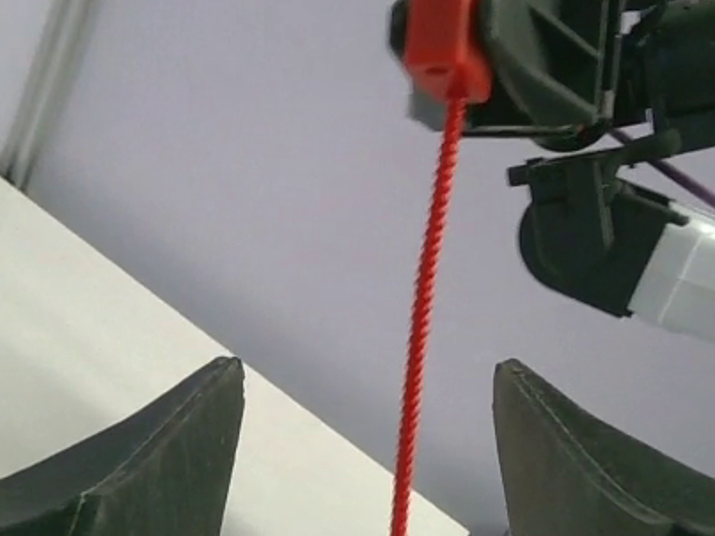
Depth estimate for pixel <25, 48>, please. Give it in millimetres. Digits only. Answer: 782
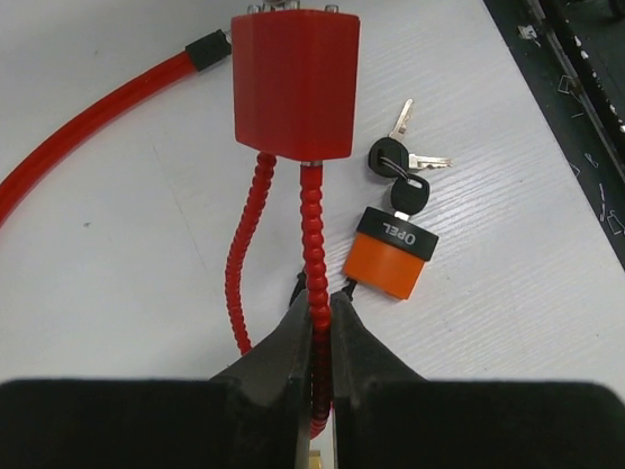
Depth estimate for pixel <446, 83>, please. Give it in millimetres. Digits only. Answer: 283
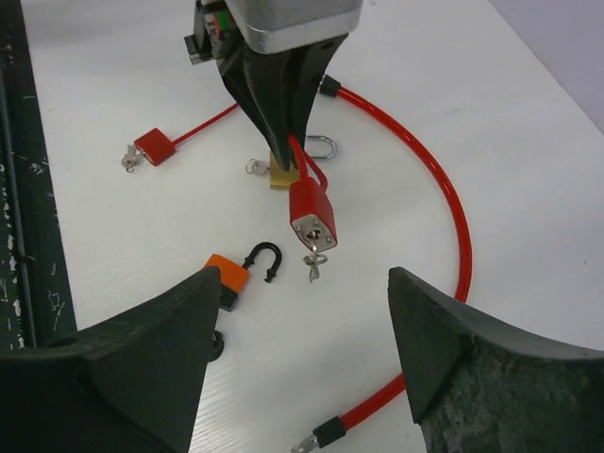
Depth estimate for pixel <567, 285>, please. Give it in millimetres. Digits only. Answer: 414
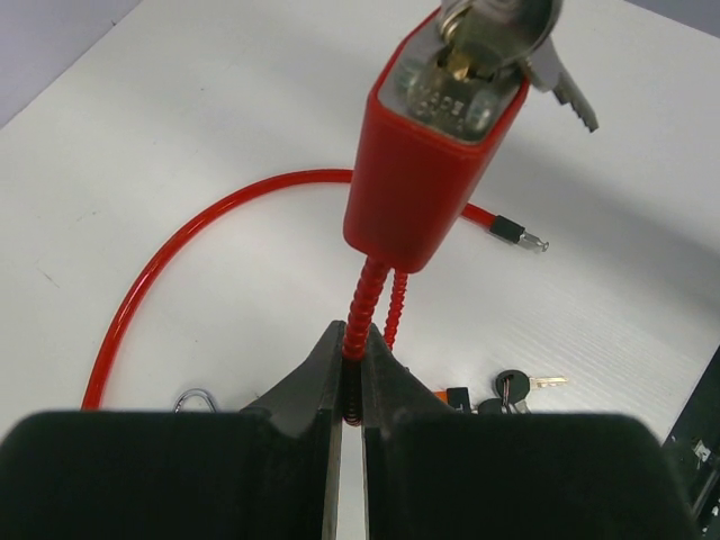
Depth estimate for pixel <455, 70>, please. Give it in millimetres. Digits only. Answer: 62
